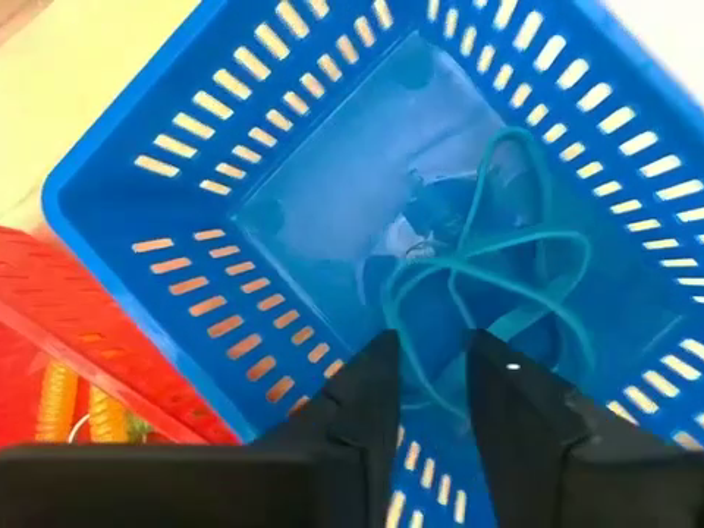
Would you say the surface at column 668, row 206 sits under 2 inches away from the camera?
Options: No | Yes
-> No
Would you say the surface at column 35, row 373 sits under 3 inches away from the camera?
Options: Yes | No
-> No
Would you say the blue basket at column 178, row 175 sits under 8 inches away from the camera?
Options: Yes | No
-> Yes
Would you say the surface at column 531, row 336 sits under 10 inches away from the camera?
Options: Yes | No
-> Yes
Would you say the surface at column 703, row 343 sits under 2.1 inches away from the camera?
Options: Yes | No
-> No
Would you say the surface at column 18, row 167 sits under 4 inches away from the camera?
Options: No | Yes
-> No
